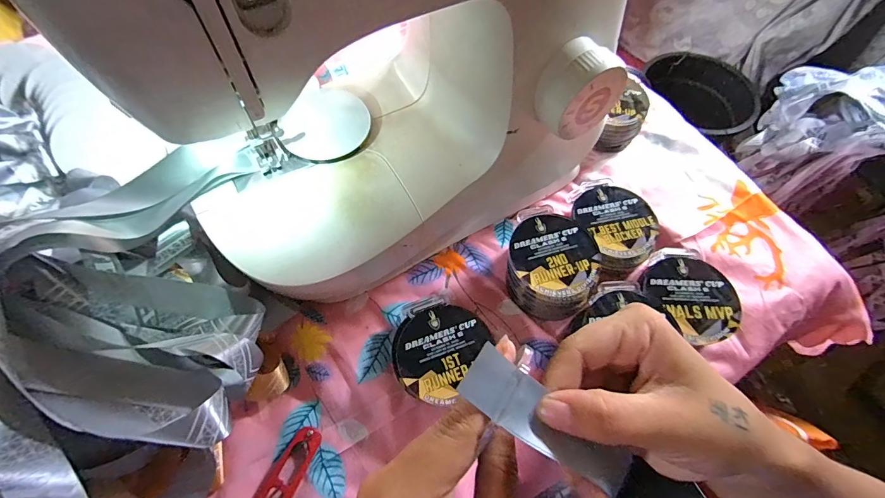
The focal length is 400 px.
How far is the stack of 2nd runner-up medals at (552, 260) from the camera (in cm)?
35.3
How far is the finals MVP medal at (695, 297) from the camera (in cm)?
33.6
